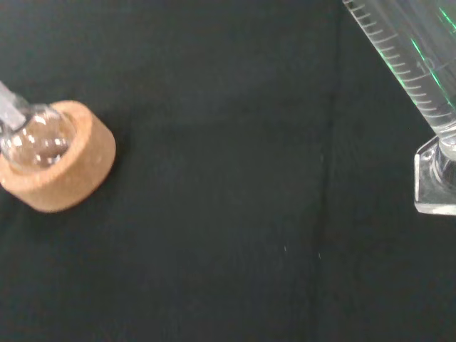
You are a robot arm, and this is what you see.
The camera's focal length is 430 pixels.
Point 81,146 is 2.6 centimetres above the table.
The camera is 21.1 centimetres above the table.
